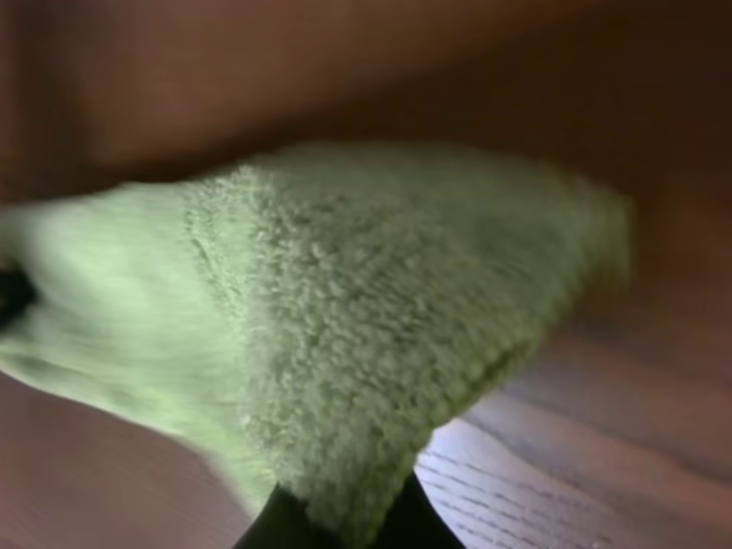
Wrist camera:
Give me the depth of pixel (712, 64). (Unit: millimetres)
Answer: 121 mm
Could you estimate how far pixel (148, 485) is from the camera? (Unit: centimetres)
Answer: 24.6 cm
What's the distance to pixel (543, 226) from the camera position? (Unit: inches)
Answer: 5.6 in
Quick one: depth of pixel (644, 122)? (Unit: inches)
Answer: 5.1 in
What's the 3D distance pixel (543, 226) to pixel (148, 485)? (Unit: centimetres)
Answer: 22.7 cm
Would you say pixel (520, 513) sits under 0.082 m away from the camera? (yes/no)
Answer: no
